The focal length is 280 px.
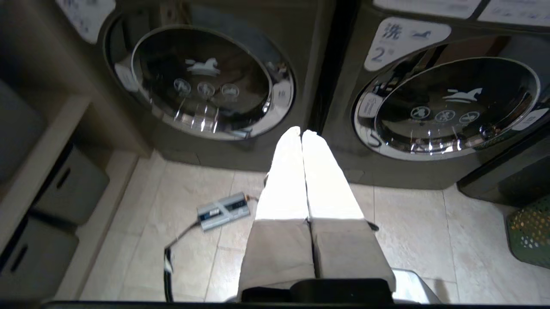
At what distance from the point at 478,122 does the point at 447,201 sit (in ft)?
1.866

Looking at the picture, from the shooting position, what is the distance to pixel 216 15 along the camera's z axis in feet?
2.073

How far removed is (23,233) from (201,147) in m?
0.636

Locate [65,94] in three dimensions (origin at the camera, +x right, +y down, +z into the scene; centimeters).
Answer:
(-74.3, -22.1, 99.3)

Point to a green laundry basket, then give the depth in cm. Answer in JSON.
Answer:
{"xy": [528, 232], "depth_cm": 112.5}

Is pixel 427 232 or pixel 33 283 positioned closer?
pixel 33 283

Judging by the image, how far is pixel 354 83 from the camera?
77.9 centimetres

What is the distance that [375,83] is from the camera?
76.8 cm

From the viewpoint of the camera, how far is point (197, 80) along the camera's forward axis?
2.751 ft

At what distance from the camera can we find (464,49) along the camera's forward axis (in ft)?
2.101

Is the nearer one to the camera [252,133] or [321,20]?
[321,20]

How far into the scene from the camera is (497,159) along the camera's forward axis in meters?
1.104

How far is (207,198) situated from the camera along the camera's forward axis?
4.258ft

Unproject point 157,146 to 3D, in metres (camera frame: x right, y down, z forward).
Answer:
(-0.525, -0.049, 1.255)

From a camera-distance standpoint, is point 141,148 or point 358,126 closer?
point 358,126

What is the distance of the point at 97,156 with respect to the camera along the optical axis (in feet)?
4.294

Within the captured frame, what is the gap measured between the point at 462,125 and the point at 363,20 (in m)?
0.520

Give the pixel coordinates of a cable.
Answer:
[167, 277]

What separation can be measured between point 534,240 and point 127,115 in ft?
5.423
